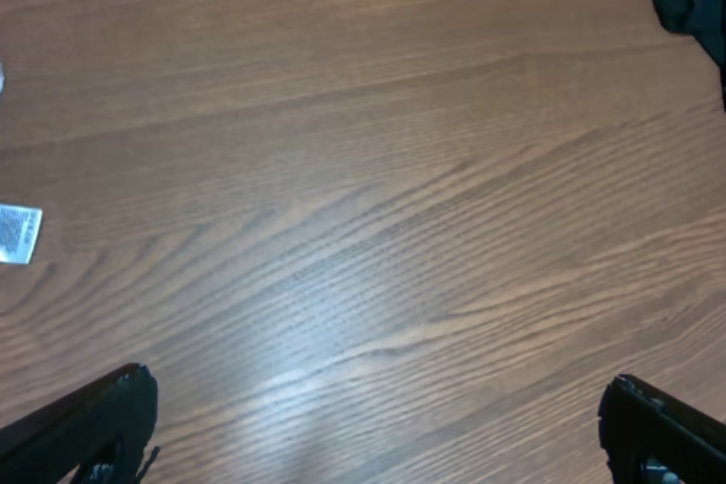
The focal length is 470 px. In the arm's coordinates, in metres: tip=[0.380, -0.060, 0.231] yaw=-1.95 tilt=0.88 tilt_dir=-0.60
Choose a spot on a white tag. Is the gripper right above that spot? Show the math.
White tag: pixel (6, 224)
Spot straight below the gripper: (283, 411)
Error right in the image ≈ -0.186 m
Error up in the image ≈ 0.109 m
Image right, in the arm's axes = (cos(yaw), sin(yaw)) = (cos(-1.95), sin(-1.95)) = (-0.370, -0.929)
Image up, in the arm's axes = (-sin(yaw), cos(yaw)) = (0.929, -0.370)
Move = error right × image right + error up × image up = -0.186 × (-0.370, -0.929) + 0.109 × (0.929, -0.370) = (0.170, 0.132) m
Goal = tip + move = (0.380, -0.060) + (0.170, 0.132) = (0.550, 0.072) m
Length of the move = √(0.170² + 0.132²) = 0.215 m
Lined up (within 0.02 m)? 0.215 ≥ 0.02, so no
